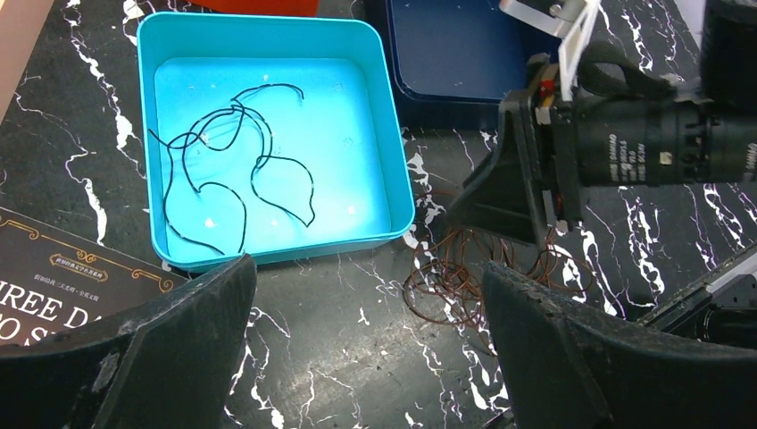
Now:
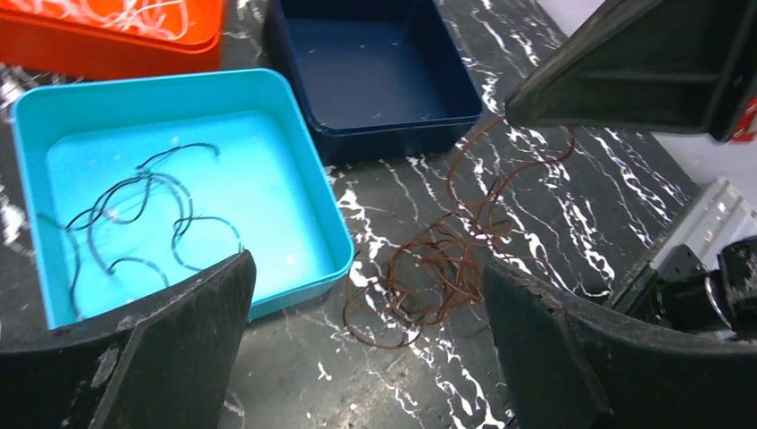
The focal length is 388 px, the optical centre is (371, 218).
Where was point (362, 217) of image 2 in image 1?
[425, 183]
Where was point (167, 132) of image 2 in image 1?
[260, 68]
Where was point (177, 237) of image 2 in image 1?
[256, 170]
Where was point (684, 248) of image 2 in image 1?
[750, 278]
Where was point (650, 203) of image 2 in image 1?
[726, 224]
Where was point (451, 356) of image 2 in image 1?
[481, 329]
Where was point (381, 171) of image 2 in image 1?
[452, 141]
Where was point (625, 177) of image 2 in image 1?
[706, 192]
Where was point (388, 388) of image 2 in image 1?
[418, 344]
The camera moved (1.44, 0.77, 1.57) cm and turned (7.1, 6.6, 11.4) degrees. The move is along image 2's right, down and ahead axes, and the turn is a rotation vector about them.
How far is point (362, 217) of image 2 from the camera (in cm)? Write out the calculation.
In image 1: (425, 183)
Lens distortion: small
Without the rotation = (425, 183) rotated by (-7.1, -6.6, -11.4) degrees = (377, 226)
Parallax in x = 377 - 362 = 15 px
Pixels from centre = 377 - 371 = 6 px
Depth = (focal length × move right - pixels from centre × move ahead) / parallax = (388 × 1.44 - 6 × 1.57) / 15 = (558.72 - 9.42) / 15 = 549.3 / 15 = 36.6 cm
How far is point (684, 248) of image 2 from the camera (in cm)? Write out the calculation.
In image 1: (750, 278)
Lens distortion: small
Without the rotation = (750, 278) rotated by (-7.1, -6.6, -11.4) degrees = (684, 253)
Parallax in y = 253 - 248 = 5 px, too small to triangulate
Depth ≈ 49.2 cm
